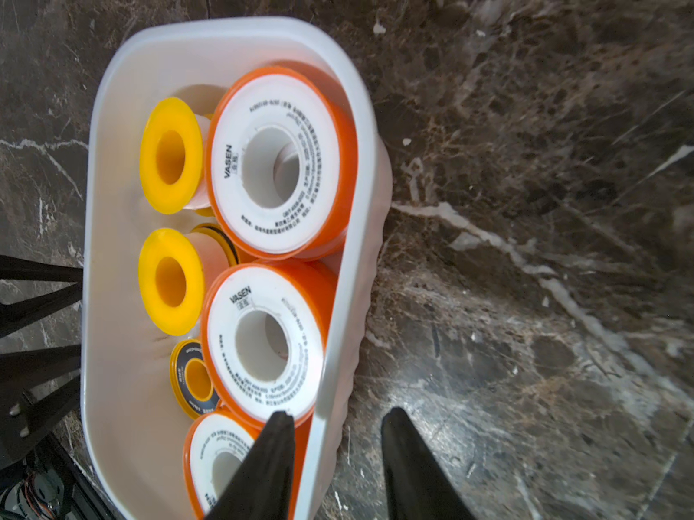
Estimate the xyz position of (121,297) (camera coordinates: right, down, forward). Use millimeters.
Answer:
(-146, 23, 183)

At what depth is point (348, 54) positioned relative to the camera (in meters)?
0.159

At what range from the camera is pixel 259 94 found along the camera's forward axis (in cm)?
11.9

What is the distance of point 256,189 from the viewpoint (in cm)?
13.1

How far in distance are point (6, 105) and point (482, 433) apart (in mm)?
566

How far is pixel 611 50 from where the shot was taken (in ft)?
0.383

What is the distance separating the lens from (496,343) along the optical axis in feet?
0.465

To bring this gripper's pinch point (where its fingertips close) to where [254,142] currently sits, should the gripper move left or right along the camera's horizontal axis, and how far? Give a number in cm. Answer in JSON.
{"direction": "left", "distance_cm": 3.8}

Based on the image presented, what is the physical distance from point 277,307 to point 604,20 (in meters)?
0.170

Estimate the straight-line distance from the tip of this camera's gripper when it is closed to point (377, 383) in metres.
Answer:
0.077

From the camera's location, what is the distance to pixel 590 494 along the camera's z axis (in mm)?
132

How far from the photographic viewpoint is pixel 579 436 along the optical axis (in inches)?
5.18

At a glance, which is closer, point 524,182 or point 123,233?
point 524,182

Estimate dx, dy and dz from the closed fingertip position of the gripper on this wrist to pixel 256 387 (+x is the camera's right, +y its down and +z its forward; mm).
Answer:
(-41, 7, 42)

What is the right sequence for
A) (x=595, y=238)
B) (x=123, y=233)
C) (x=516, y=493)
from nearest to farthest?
(x=595, y=238) → (x=516, y=493) → (x=123, y=233)

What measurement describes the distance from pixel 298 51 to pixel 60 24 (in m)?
0.336

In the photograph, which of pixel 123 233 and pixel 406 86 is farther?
pixel 123 233

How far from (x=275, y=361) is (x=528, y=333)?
4.67 inches

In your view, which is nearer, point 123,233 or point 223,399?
point 223,399

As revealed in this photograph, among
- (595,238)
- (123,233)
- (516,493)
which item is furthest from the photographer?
(123,233)

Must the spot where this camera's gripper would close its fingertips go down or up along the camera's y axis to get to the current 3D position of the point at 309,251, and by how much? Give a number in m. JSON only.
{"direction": "up", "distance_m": 0.053}

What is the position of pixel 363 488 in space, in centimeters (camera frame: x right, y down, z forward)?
(1.0, 12.9, 17.8)

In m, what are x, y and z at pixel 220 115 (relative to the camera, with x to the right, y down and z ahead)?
(-0.056, -0.060, 0.128)

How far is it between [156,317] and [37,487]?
401mm

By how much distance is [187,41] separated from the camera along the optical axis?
12.5 centimetres

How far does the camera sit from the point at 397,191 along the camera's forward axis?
0.507 feet

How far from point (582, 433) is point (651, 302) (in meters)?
0.059
